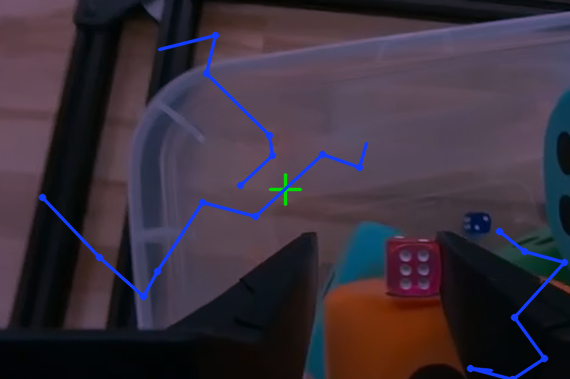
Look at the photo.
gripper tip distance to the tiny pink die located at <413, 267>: 1.2 centimeters
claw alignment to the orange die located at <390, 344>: right: 0.2 centimeters and down: 1.7 centimeters
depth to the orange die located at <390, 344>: 9.7 centimeters
